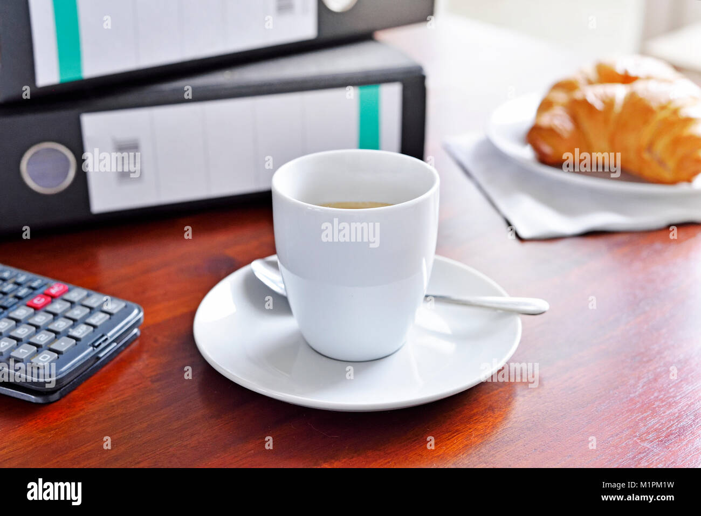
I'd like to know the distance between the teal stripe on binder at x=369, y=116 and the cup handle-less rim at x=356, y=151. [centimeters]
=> 13.0 cm
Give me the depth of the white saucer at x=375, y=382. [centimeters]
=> 48.0 cm
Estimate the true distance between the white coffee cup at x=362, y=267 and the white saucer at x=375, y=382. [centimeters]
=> 5.2 cm
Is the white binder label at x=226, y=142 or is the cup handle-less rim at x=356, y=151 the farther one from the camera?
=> the white binder label
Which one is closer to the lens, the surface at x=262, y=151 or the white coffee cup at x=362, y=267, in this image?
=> the white coffee cup at x=362, y=267
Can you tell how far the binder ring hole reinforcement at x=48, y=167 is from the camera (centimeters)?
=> 58.9 cm
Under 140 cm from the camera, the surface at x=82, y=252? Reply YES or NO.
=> YES
